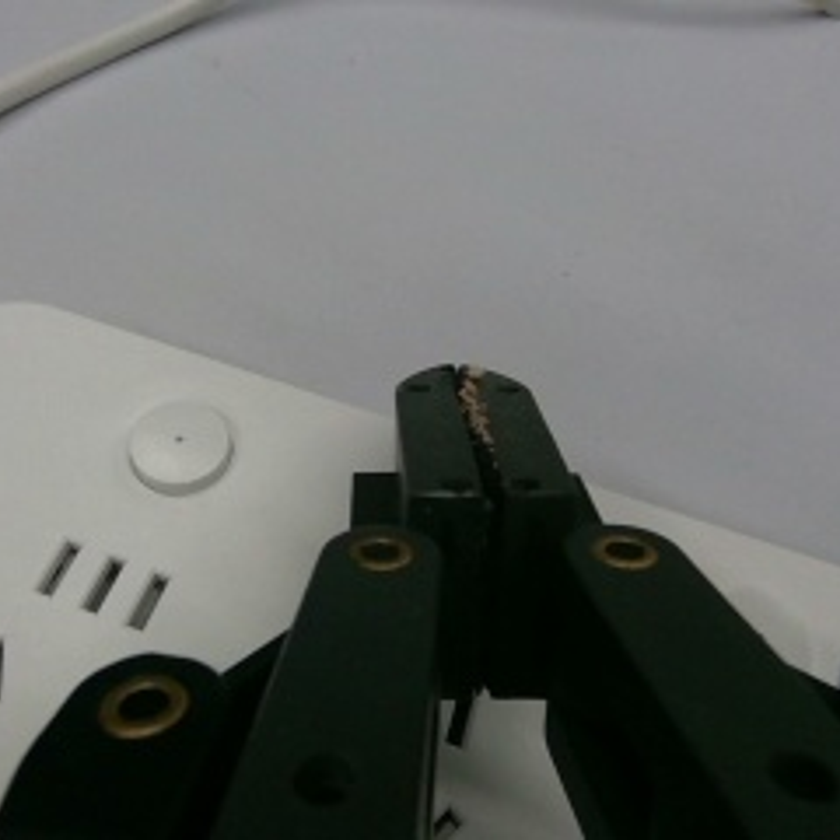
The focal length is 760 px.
> What's the minimum gripper opening that fits around the round button at 180,442, in inches?
0.6 in
> distance camera the round button at 180,442
(in inches)
4.3 in
> Find the real distance, not the image one, between the round button at 180,442 and the white power strip at 1,579. (in inches)
1.1 in
> How far is the white power strip at 1,579 from me, looking through this camera, in inches?
3.8 in
